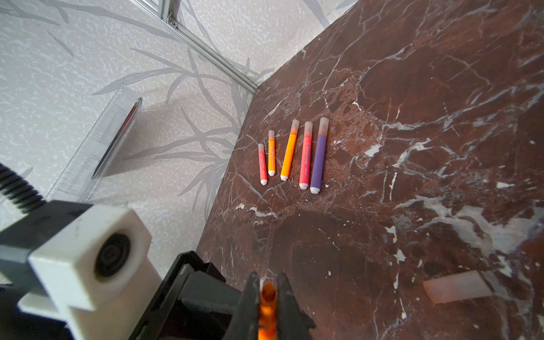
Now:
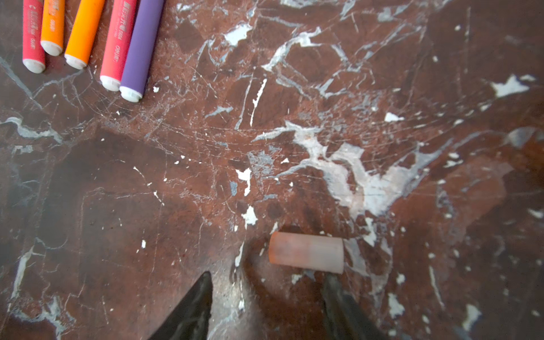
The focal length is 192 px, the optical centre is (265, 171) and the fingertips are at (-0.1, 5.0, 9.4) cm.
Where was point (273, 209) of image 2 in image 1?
[417, 251]
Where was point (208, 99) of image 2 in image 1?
[359, 187]
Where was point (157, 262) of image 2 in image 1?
[339, 284]
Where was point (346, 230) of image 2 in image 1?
[482, 264]
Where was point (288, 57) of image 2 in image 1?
[409, 158]
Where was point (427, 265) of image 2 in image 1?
out of view
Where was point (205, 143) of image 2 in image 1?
[361, 212]
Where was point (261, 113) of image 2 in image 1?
[396, 192]
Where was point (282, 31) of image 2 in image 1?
[402, 144]
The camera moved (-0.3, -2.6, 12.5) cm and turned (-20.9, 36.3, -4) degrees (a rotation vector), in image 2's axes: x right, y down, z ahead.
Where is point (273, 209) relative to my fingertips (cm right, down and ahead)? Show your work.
Same point in image 1: (417, 251)
Lens distortion: small, but non-square pixels can throw off triangulation
Depth by eye ≈ 11.4 cm
Right of the camera ≈ 0.5 cm
Down from the camera ≈ 2.1 cm
Offset = (right, down, depth) − fingertips = (0.5, 2.1, 11.4) − (-0.1, 5.0, 9.4) = (0.6, -2.9, 2.0) cm
Would closing now pinch that exact spot? no
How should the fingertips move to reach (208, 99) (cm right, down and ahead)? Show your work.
Same point in image 1: (359, 187)
Lens distortion: small, but non-square pixels can throw off triangulation
Depth by eye ≈ 14.1 cm
Right of the camera ≈ -4.2 cm
Down from the camera ≈ -5.0 cm
Offset = (right, down, depth) − fingertips = (-4.2, -5.0, 14.1) − (-0.1, 5.0, 9.4) = (-4.1, -10.0, 4.7) cm
Would closing now pinch that exact spot? no
